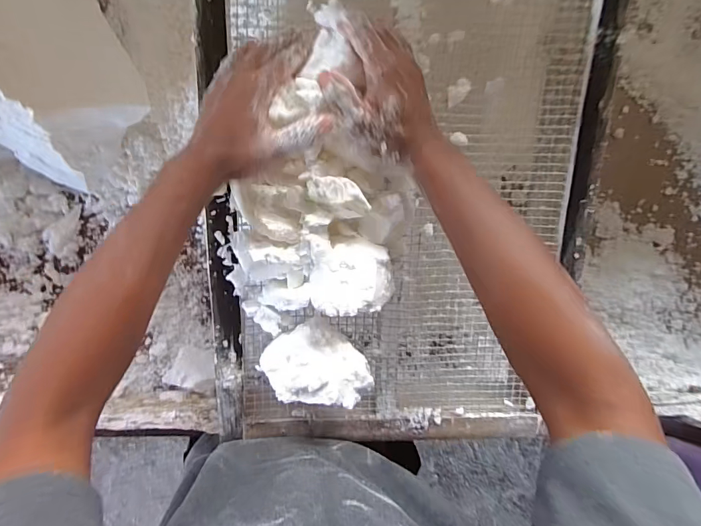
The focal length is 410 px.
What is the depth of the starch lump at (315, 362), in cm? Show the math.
Edge pixels: (280, 334), (353, 407)
Real span: about 11.5 cm
Span in pixels = sqrt((353 - 280)^2 + (407 - 334)^2) = 103 px
Depth = focal length * real span / span in pixels = 410 * 11.5 / 103 = 45.8 cm
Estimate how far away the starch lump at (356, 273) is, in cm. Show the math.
Edge pixels: (309, 277), (392, 278)
Real span: about 8.6 cm
Span in pixels = sqrt((392 - 309)^2 + (278 - 277)^2) = 83 px
Depth = focal length * real span / span in pixels = 410 * 8.6 / 83 = 42.5 cm
